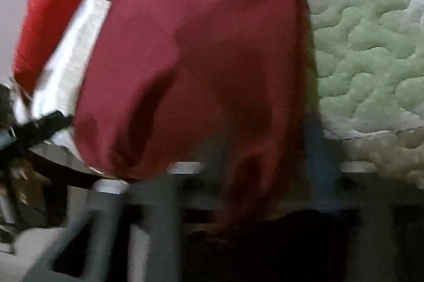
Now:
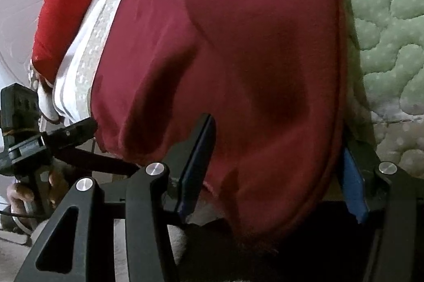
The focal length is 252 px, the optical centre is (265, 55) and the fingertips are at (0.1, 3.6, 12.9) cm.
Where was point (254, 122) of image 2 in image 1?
[228, 141]
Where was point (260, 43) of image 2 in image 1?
[234, 73]
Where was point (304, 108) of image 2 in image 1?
[269, 127]
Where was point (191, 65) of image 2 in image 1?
[171, 87]
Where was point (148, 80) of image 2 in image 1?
[130, 100]
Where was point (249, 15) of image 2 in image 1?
[224, 45]
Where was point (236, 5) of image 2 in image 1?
[212, 34]
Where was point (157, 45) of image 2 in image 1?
[139, 67]
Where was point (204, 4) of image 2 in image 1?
[183, 32]
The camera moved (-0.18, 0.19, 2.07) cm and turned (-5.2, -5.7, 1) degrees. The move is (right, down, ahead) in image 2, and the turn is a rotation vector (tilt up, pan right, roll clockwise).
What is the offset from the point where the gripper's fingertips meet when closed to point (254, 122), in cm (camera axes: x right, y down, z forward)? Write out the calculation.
Same point in image 1: (228, 141)
Lens distortion: small
Corrected for the turn = (228, 141) rotated by (5.2, 5.7, -1) degrees = (255, 116)
Parallax in y = 116 - 122 = -6 px, too small to triangulate
Estimated depth ≈ 13.0 cm
Right of the camera = (x - centre x) × depth / focal length = (254 - 265) × 13.0 / 252 = -0.6 cm
Down from the camera = (y - centre y) × depth / focal length = (122 - 55) × 13.0 / 252 = 3.5 cm
From the fingertips = (right, down, depth) - fingertips = (-0.6, 3.5, 13.0) - (0.1, 3.6, 12.9) = (-0.7, -0.1, 0.1) cm
Is that point where the fingertips would close? yes
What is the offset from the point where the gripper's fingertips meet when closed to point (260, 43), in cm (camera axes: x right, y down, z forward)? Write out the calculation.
Same point in image 1: (234, 73)
Lens distortion: small
Corrected for the turn = (234, 73) rotated by (5.2, 5.7, -1) degrees = (259, 50)
Parallax in y = 50 - 43 = 7 px, too small to triangulate
Estimated depth ≈ 13.0 cm
Right of the camera = (x - centre x) × depth / focal length = (260 - 265) × 13.0 / 252 = -0.3 cm
Down from the camera = (y - centre y) × depth / focal length = (43 - 55) × 13.0 / 252 = -0.6 cm
From the fingertips = (right, down, depth) - fingertips = (-0.3, -0.6, 13.0) - (0.1, 3.6, 12.9) = (-0.4, -4.2, 0.1) cm
Is that point where the fingertips would close? no
